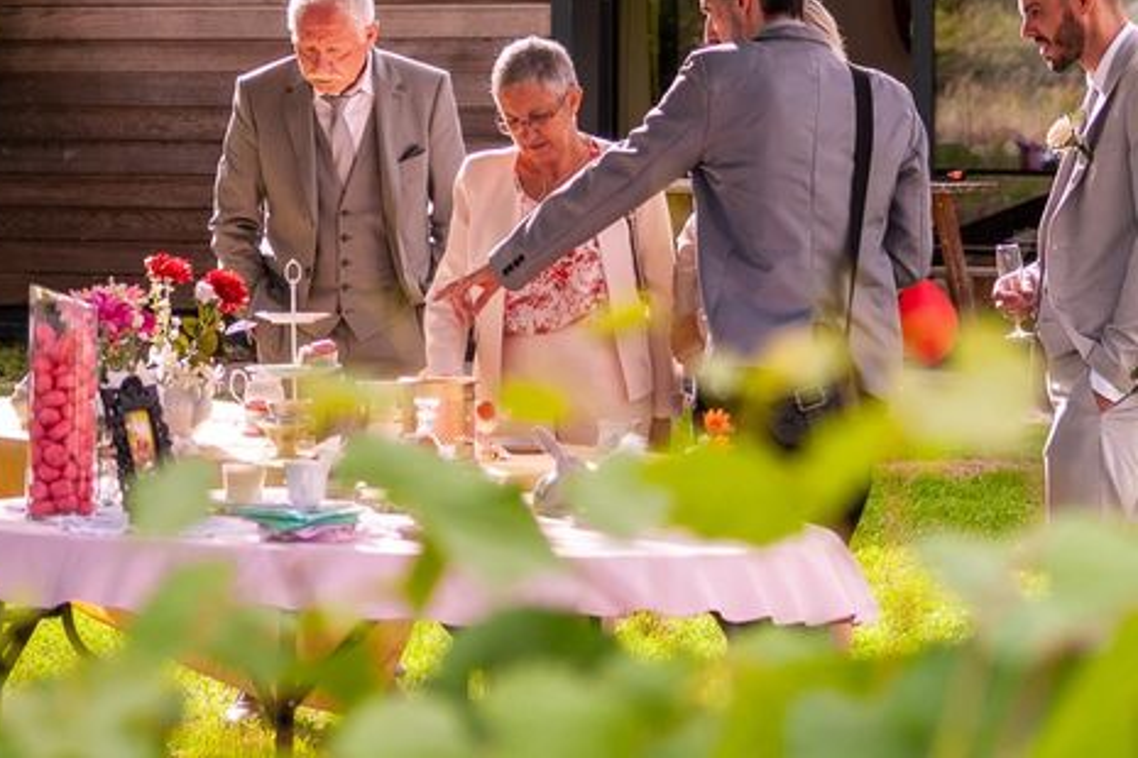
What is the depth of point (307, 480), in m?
7.123
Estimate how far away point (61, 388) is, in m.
7.290
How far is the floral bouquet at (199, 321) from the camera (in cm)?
870.8
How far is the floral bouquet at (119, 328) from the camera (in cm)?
811.8
